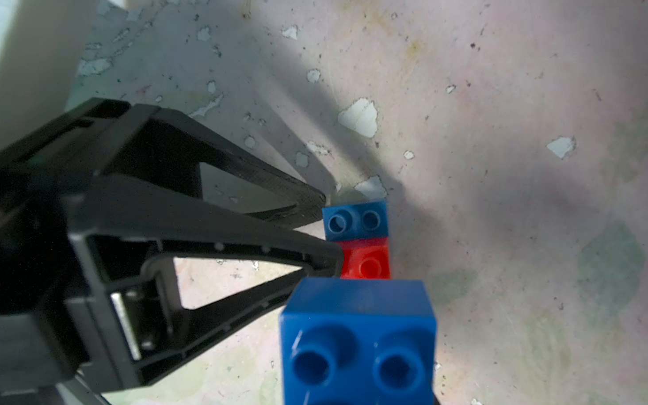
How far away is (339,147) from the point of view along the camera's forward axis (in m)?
0.165

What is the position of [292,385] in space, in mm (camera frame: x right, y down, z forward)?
(-7, 40, 68)

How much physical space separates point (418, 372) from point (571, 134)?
0.144 meters

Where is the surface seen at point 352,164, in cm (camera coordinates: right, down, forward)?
(1.7, -1.9, 16.4)

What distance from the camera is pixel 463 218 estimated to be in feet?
0.501

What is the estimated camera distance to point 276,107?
171 millimetres

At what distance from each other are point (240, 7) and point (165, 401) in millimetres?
233

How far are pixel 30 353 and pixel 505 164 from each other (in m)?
0.187

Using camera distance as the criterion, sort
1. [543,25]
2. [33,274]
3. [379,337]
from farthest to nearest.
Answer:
[543,25]
[33,274]
[379,337]

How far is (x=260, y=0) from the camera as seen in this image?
0.169 meters

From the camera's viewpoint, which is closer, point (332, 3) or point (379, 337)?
point (379, 337)

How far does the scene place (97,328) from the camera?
87 millimetres

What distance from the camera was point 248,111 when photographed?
6.89 inches

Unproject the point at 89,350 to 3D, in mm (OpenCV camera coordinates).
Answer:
(-67, 40, 90)

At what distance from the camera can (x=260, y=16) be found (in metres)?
0.169

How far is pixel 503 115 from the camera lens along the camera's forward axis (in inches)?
5.70

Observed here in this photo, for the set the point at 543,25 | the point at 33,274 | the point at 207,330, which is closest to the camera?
the point at 33,274

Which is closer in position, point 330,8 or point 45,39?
point 45,39

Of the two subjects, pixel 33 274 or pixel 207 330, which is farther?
pixel 207 330

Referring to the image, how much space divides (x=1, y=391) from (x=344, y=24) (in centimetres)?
17.9

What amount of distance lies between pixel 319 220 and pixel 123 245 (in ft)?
0.303

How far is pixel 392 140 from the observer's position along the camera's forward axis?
158mm

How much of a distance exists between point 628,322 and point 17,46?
0.258m
